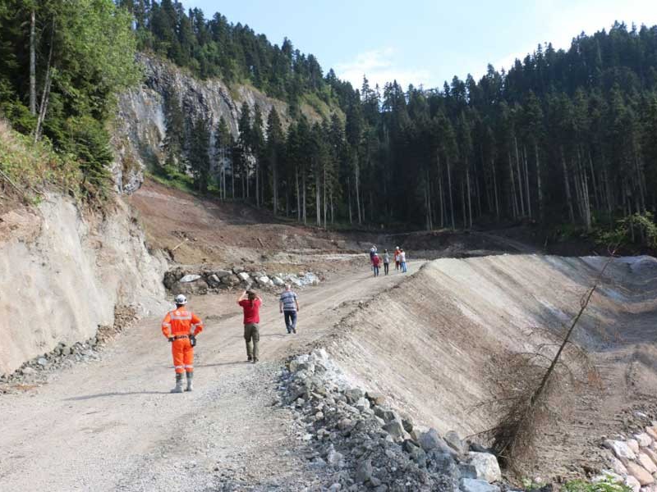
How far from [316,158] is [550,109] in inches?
1551

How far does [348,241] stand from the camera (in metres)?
54.4

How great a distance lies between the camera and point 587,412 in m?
14.8

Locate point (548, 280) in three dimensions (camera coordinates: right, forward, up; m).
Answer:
(15.27, 32.52, -2.37)

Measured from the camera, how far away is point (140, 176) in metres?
33.7

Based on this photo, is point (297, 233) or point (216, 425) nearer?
point (216, 425)

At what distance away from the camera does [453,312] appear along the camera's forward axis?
800 inches

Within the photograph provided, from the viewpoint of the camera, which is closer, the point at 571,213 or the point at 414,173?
the point at 571,213

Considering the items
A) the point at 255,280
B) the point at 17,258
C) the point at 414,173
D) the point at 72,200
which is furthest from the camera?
the point at 414,173

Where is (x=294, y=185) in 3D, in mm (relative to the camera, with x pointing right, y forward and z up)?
(-5058, 67683, 8906)

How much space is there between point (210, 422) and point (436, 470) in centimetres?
347

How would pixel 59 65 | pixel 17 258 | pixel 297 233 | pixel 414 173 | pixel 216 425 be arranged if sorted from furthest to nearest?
pixel 414 173 > pixel 297 233 > pixel 59 65 > pixel 17 258 > pixel 216 425

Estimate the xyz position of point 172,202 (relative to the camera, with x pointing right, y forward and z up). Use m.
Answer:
(-19.12, 55.53, 5.37)

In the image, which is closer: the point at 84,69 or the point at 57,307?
the point at 57,307

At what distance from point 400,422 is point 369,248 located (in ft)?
158

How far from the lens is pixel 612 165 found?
56455mm

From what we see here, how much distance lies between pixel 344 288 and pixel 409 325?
22.1 ft

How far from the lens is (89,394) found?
9.10 m

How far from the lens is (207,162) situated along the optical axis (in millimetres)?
71852

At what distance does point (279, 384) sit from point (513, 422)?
4380mm

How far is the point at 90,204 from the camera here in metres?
17.1

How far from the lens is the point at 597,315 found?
27.2m

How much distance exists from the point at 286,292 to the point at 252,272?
11806mm
